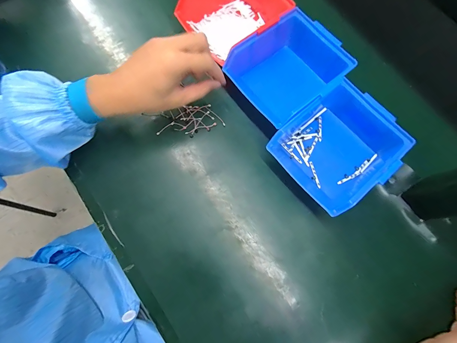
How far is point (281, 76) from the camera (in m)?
0.327
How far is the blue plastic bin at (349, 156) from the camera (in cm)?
33.5
